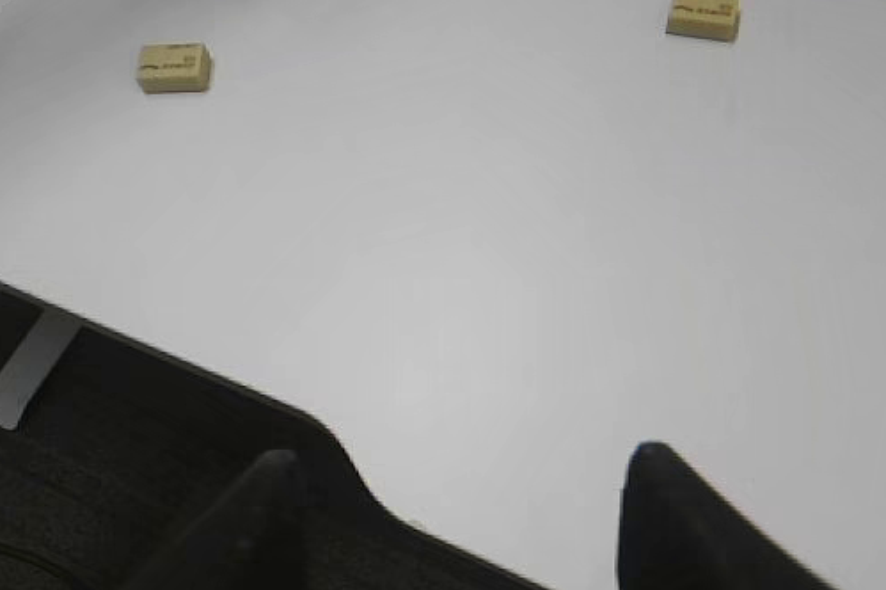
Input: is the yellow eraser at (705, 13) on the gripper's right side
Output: Yes
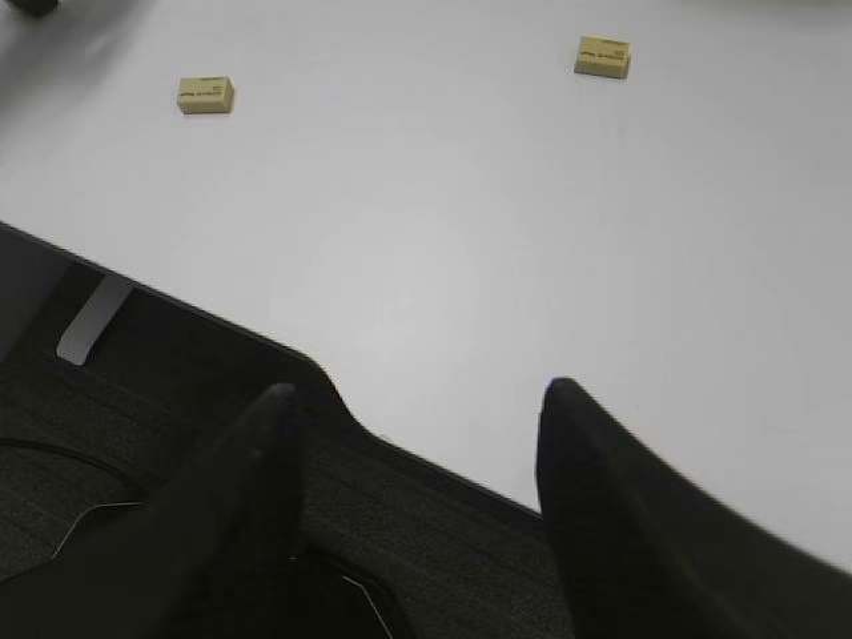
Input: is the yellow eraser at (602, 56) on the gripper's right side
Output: Yes
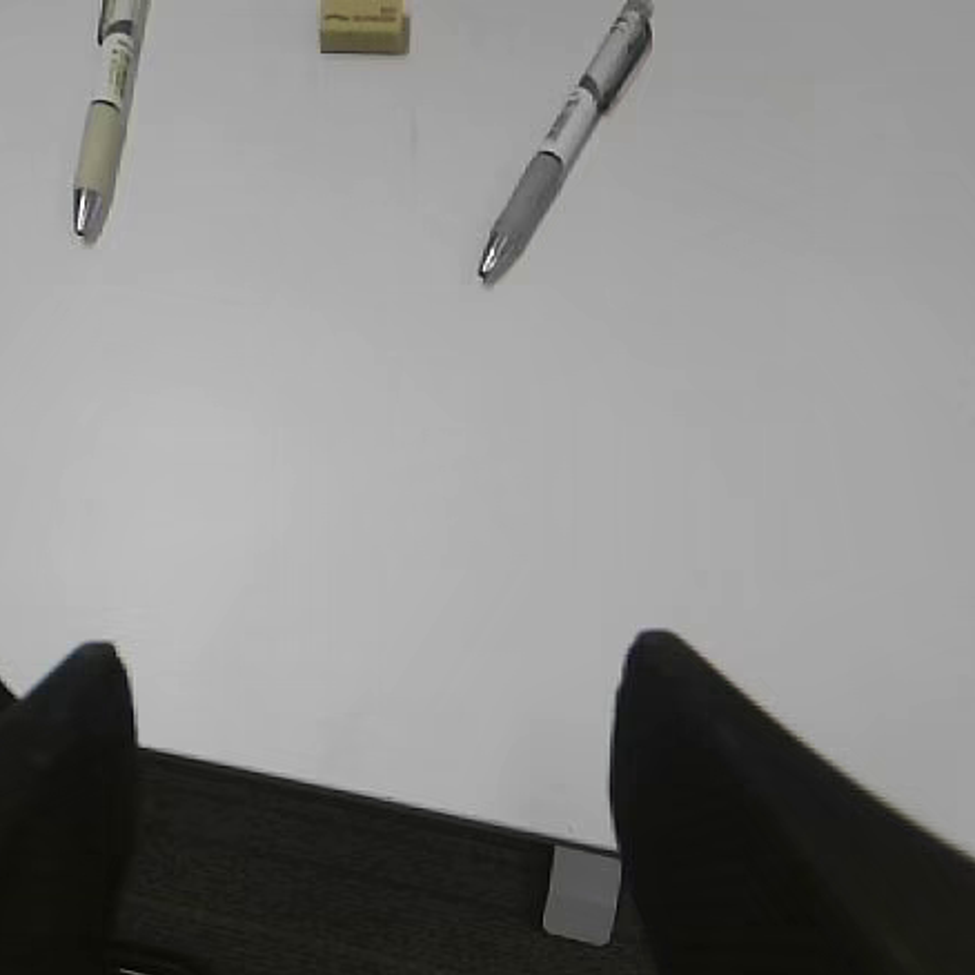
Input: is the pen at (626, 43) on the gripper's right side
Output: Yes
